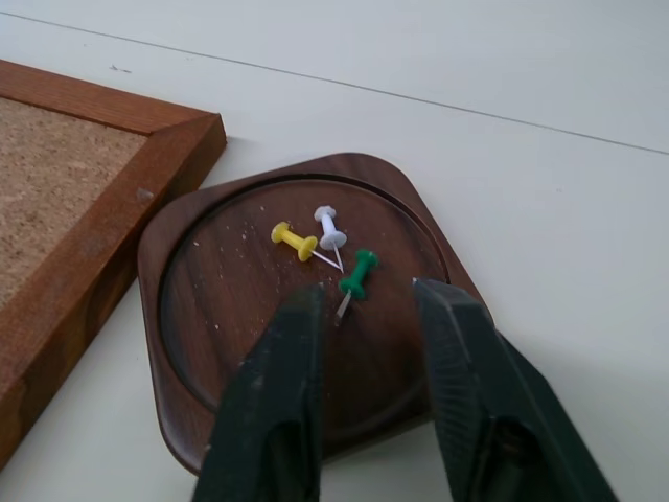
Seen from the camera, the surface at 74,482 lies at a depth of 0.097 metres.
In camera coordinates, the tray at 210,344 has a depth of 0.109 metres.
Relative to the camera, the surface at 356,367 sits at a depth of 0.106 metres.
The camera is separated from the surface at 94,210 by 0.127 metres.
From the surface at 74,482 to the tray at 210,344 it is 0.044 metres.
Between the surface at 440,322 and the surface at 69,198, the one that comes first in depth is the surface at 440,322.
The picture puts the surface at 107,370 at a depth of 0.113 metres.
